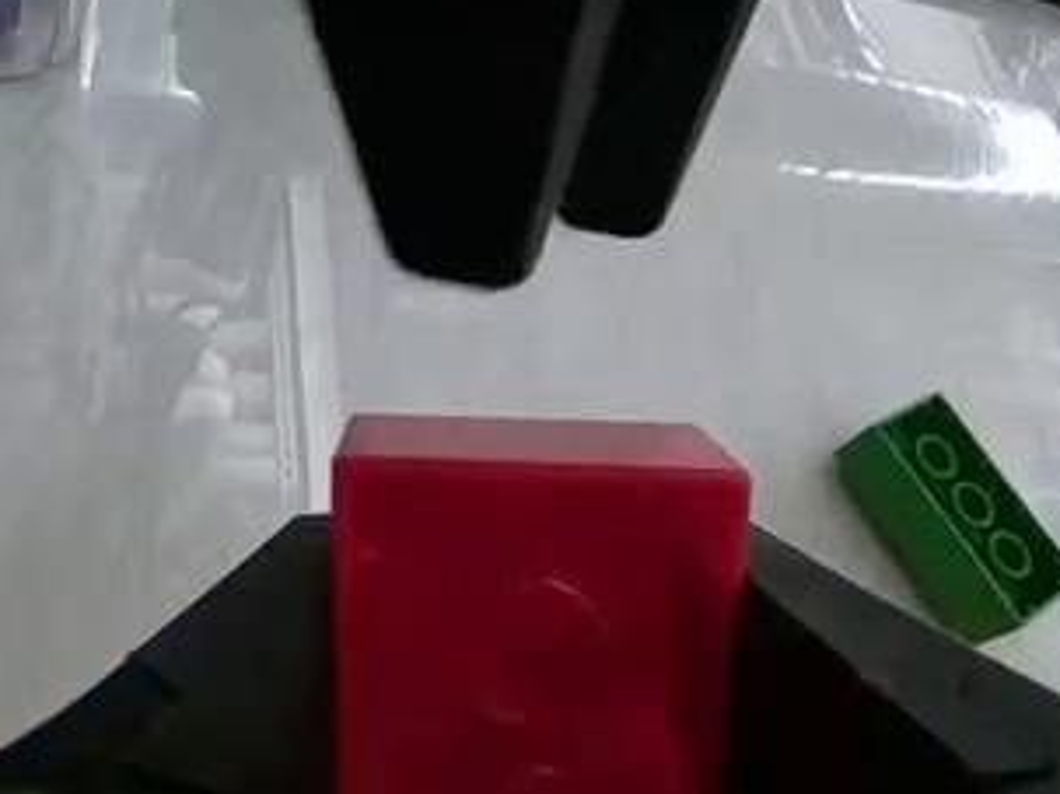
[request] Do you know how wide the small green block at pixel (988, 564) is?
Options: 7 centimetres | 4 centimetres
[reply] 4 centimetres
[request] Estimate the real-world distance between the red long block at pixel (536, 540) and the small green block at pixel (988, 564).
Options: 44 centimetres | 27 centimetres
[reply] 27 centimetres
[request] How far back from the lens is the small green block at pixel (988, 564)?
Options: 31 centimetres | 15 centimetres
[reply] 31 centimetres
